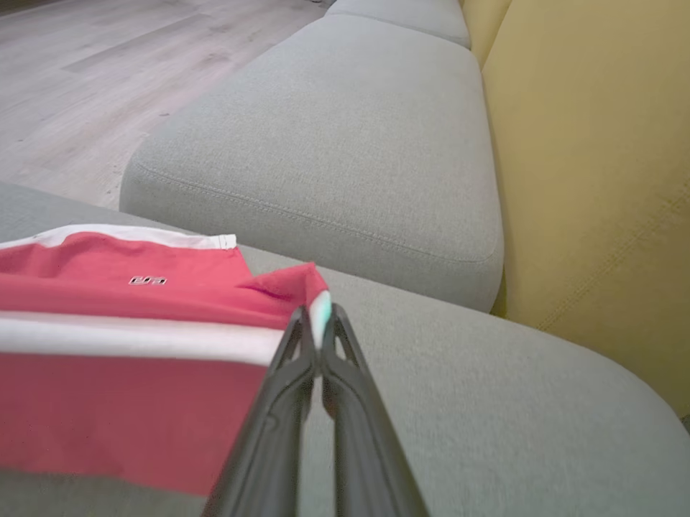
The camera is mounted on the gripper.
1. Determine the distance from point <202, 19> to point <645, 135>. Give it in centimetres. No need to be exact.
Roughly 246 centimetres
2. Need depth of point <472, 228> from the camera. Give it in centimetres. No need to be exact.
Roughly 49 centimetres
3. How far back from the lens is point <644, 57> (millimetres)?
Roughly 421 millimetres
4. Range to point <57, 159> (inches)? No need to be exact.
Roughly 38 inches
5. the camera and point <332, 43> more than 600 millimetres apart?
Yes
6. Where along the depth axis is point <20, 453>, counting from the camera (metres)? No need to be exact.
Roughly 0.16 metres
